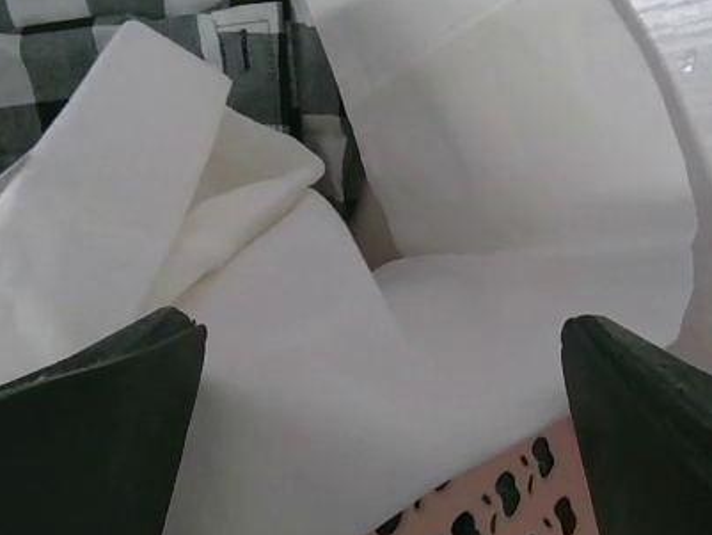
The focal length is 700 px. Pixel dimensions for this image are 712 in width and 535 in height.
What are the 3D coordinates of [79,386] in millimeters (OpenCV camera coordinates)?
(-38, 16, 97)

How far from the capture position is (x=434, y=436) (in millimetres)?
155

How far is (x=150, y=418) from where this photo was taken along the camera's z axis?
0.391ft

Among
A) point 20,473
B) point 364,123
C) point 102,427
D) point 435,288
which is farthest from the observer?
point 364,123

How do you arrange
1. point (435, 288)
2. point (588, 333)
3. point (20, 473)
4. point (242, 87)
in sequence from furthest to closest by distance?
1. point (242, 87)
2. point (435, 288)
3. point (588, 333)
4. point (20, 473)

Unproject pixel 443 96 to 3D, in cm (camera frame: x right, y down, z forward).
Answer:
(3.1, -6.0, 24.1)

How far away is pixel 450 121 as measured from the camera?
24.3 centimetres

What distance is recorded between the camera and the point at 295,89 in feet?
0.990

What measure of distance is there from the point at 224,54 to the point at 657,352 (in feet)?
0.849

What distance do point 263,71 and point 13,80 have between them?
0.456ft

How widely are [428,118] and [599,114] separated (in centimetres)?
6.7

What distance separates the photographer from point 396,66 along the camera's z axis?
25.1cm

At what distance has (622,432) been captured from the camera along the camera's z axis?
114 mm

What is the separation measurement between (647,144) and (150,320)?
14.2 cm

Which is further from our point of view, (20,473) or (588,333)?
(588,333)

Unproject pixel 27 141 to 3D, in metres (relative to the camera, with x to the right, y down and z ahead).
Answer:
(-0.171, -0.066, 0.367)

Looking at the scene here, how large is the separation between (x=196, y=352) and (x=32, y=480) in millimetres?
67

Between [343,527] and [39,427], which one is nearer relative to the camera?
[39,427]

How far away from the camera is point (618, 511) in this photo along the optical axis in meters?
0.117

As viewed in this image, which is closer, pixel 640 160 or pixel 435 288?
pixel 640 160

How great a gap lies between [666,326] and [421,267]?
0.102 m

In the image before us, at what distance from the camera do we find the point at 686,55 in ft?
0.585

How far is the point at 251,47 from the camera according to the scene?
308 mm
